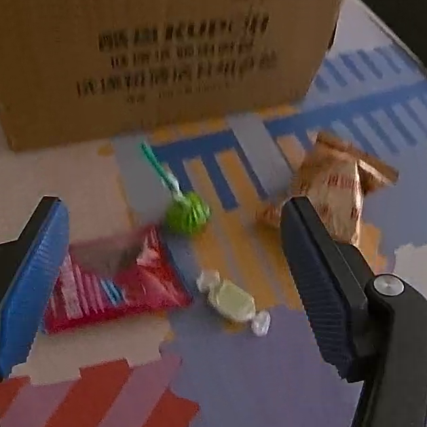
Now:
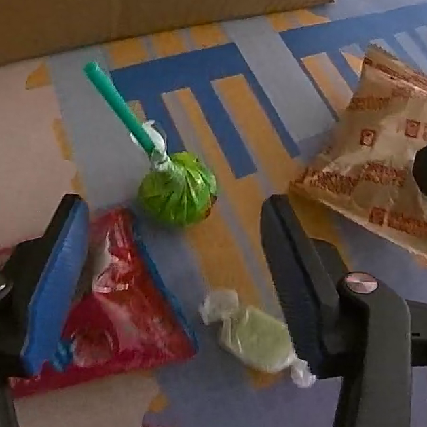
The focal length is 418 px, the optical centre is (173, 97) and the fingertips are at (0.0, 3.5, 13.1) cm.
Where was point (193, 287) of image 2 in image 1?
[193, 268]
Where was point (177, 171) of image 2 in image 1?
[186, 203]
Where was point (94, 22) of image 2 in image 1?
[141, 116]
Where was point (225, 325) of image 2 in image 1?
[211, 290]
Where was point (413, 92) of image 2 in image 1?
[337, 158]
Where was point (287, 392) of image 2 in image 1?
[249, 338]
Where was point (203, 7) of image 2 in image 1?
[211, 106]
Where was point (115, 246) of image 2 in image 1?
[150, 243]
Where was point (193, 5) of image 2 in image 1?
[204, 105]
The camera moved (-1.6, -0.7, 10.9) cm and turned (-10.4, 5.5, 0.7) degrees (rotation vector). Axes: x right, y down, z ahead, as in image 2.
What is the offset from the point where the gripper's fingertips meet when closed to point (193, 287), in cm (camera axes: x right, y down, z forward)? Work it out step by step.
In image 1: (193, 268)
Lens distortion: large, but it mostly cancels out here
With the camera's turn undone = (193, 268) rotated by (10.4, -5.5, -0.7) degrees = (154, 185)
Parallax in y = 185 - 287 = -102 px
Pixels from centre = 185 - 97 = 88 px
Depth = (focal length × move down - pixels from centre × move ahead) / parallax = (418 × (-0.7) - 88 × 10.9) / (-102) = (-292.6 - 959.2) / (-102) = -1251.8 / (-102) = 12.3 cm
Right of the camera ≈ 0.6 cm
Down from the camera ≈ 6.0 cm
Offset = (right, down, depth) - fingertips = (0.6, 6.0, 12.3) - (0.0, 3.5, 13.1) = (0.6, 2.5, -0.8) cm
If I closed now, would that point be between the fingertips? no
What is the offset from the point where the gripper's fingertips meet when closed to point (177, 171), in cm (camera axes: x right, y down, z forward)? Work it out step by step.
In image 1: (186, 203)
Lens distortion: small
With the camera's turn undone = (186, 203) rotated by (10.4, -5.5, -0.7) degrees = (147, 125)
Parallax in y = 125 - 171 = -46 px
Pixels from centre = 125 - 97 = 28 px
Depth = (focal length × move down - pixels from centre × move ahead) / parallax = (418 × (-0.7) - 28 × 10.9) / (-46) = (-292.6 - 305.2) / (-46) = -597.8 / (-46) = 13.0 cm
Right of the camera = (x - centre x) × depth / focal length = (177 - 173) × 13.0 / 418 = 0.1 cm
Down from the camera = (y - centre y) × depth / focal length = (171 - 97) × 13.0 / 418 = 2.3 cm
Offset = (right, down, depth) - fingertips = (0.1, 2.3, 13.0) - (0.0, 3.5, 13.1) = (0.1, -1.2, -0.1) cm
If I closed now, would that point be between the fingertips? maybe
